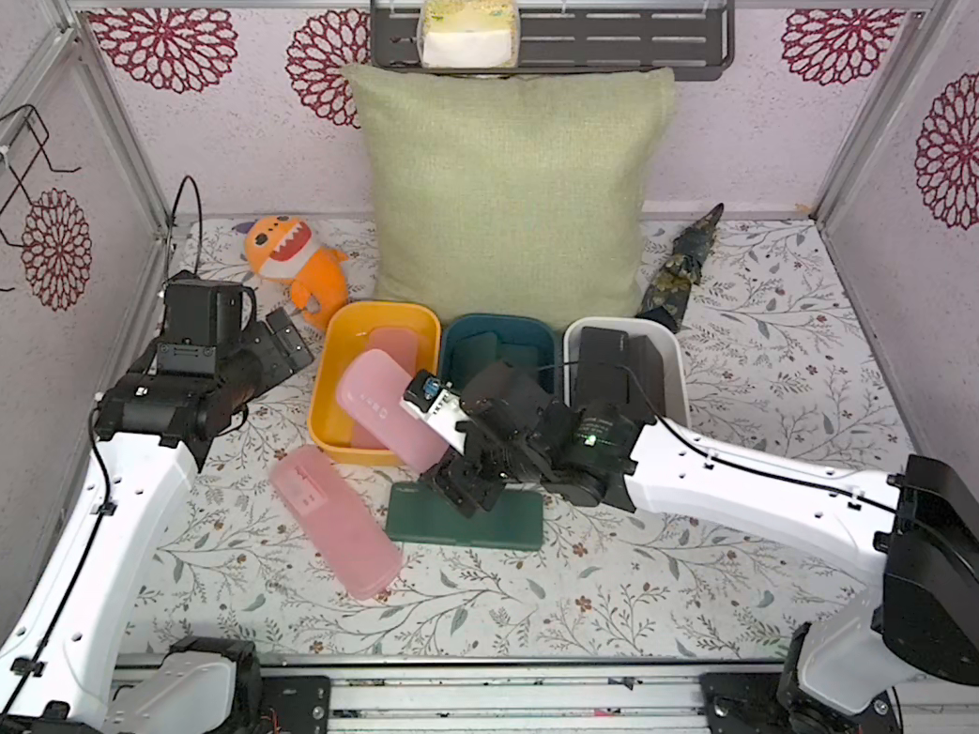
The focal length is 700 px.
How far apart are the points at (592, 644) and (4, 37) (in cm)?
101.4
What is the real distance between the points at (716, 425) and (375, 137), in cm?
62.1
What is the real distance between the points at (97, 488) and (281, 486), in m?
0.46
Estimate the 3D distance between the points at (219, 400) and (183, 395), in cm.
3.5
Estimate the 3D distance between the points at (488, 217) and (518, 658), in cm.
53.4
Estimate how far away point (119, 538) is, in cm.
45.4
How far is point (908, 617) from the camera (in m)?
0.45
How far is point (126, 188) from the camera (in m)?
1.18
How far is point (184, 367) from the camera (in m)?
0.58
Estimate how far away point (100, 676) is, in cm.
41.8
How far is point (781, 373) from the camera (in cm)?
104.0
